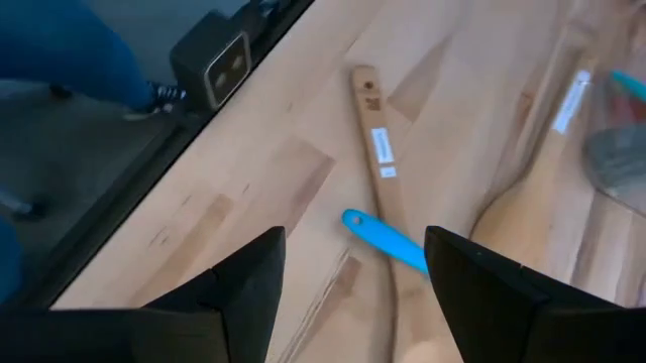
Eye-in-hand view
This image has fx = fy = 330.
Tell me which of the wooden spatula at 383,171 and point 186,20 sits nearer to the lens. the wooden spatula at 383,171
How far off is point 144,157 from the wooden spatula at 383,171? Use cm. 16.9 cm
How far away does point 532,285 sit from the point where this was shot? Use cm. 6.5 cm
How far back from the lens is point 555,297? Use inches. 2.4 in
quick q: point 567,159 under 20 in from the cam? yes
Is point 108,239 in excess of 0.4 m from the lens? no
